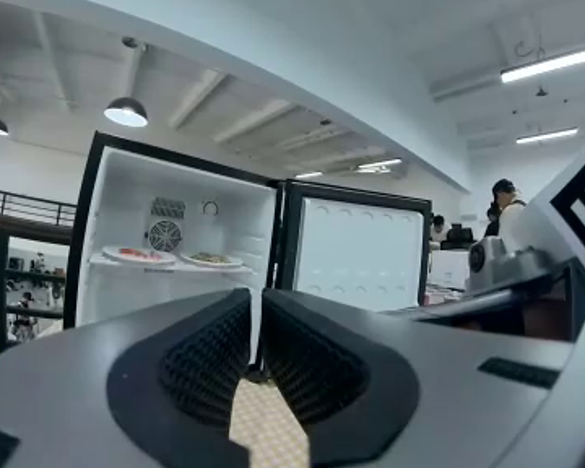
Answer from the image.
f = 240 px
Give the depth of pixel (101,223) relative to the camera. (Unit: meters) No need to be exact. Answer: Roughly 0.47 m from the viewpoint.
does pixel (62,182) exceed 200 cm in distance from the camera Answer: yes
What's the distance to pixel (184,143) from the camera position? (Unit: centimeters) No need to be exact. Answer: About 484 cm.
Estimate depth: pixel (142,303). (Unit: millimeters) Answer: It's roughly 569 mm from the lens.
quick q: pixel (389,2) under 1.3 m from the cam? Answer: no
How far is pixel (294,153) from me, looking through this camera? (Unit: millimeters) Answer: 5444 mm, roughly.
